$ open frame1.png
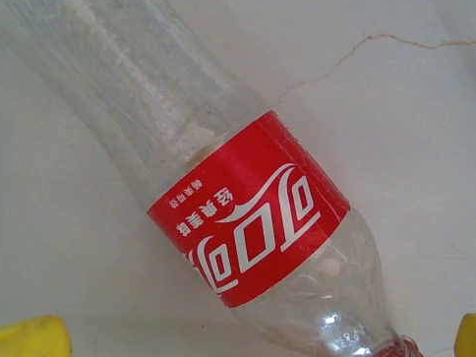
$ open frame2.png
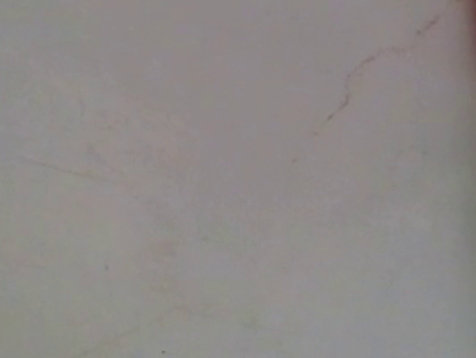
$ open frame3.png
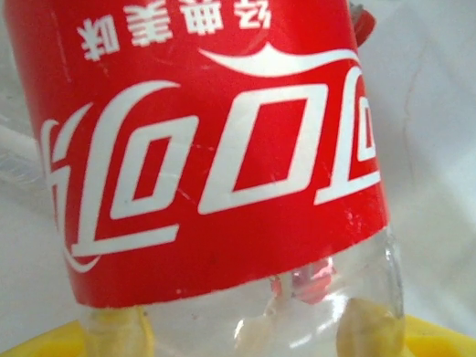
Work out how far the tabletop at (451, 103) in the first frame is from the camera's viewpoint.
About 206 millimetres.
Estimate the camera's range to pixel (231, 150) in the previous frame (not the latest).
About 203 millimetres.
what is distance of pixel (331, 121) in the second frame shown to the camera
About 231 millimetres.
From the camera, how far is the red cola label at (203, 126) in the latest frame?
About 56 millimetres.
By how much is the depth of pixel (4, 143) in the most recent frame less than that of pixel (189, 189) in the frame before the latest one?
39 millimetres.
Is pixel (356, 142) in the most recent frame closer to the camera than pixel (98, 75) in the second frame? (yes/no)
Yes.
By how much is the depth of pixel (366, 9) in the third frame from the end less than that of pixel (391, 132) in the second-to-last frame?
48 millimetres.
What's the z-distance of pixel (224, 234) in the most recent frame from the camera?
About 56 millimetres.
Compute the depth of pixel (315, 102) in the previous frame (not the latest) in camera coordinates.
About 225 millimetres.
